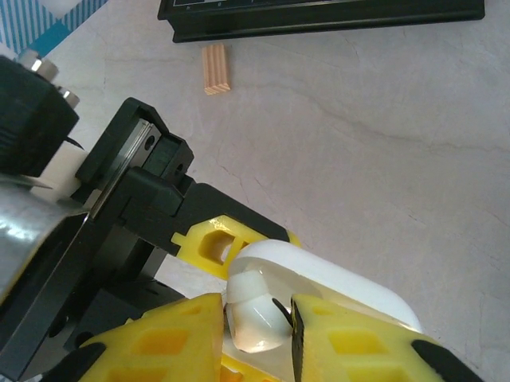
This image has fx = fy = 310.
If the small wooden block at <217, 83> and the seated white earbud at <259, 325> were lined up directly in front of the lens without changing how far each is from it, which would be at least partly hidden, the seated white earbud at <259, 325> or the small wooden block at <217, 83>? the small wooden block
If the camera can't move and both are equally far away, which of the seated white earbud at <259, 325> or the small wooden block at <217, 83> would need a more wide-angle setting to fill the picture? the small wooden block
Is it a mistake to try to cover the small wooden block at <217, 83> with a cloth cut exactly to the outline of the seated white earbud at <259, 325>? yes
